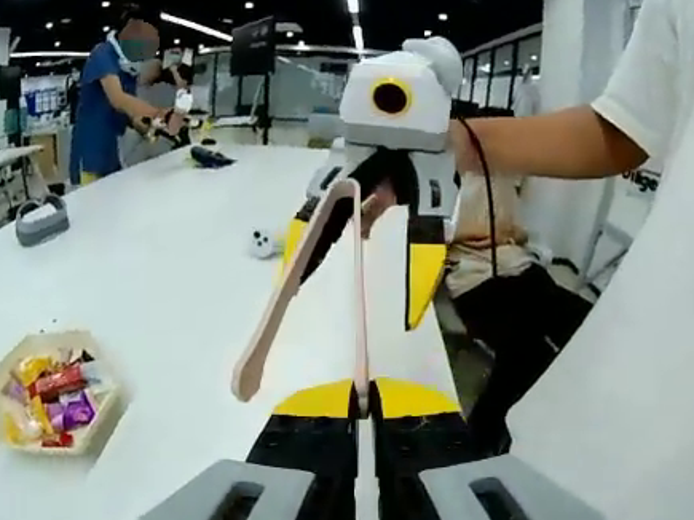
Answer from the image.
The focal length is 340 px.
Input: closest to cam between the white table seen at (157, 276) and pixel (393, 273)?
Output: The white table seen at (157, 276), it seems.
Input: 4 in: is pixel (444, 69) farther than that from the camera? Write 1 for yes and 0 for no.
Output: 1
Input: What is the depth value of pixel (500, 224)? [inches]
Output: About 46.0 in from the camera.
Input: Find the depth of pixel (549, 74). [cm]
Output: 219.6 cm or so.
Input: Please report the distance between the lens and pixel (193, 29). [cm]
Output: It's 444.5 cm away.
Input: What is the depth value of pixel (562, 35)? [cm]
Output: Close to 188.6 cm.
